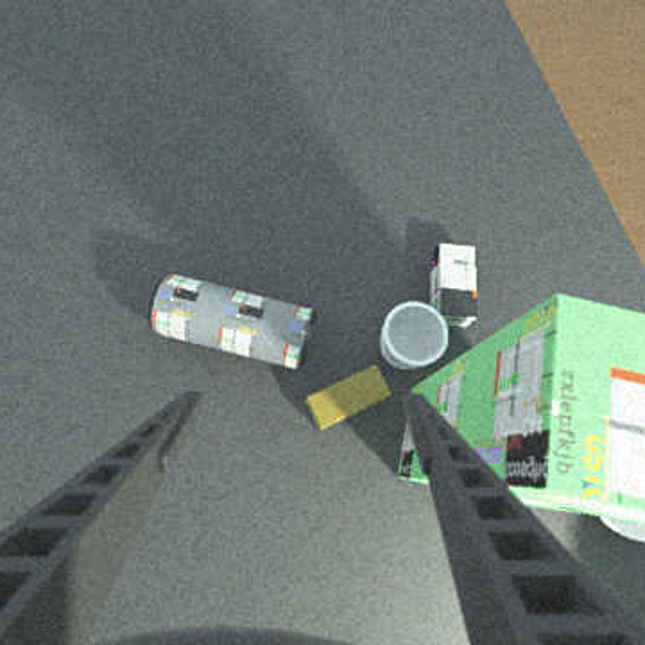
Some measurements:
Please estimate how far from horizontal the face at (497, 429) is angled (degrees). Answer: 90°
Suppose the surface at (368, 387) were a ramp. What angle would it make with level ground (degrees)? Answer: 0°
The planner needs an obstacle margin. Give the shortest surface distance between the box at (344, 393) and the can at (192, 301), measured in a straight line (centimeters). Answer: 2.5 cm
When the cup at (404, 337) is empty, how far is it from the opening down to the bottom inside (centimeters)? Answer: 3.8 cm
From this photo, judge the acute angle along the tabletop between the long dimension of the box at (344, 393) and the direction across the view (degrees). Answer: 25°
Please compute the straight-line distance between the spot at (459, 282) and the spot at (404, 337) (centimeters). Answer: 7.3 cm
